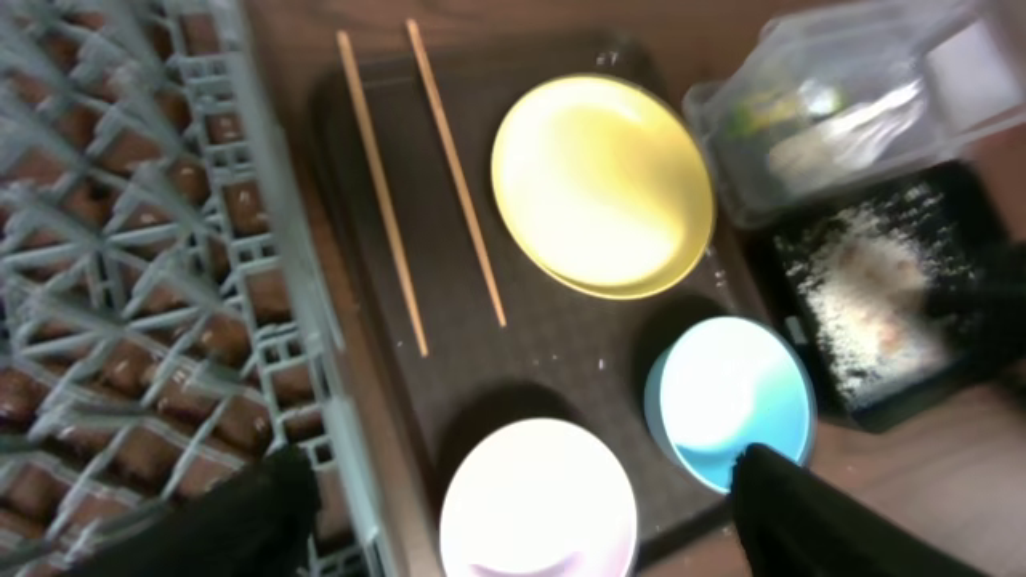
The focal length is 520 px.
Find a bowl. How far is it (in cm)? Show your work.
Position in the image: (600, 175)
Opposite edges: (549, 82), (655, 293)
Apparent size = sqrt((655 - 549)^2 + (293 - 82)^2) = 236 px
Real size ≈ 18.5 cm
Distance = focal length * real size / apparent size = 520 * 18.5 / 236 = 40.8 cm
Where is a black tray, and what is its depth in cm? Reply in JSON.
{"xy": [557, 366], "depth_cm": 37.5}
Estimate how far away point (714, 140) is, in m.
0.460
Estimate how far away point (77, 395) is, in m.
0.285
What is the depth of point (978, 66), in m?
0.509
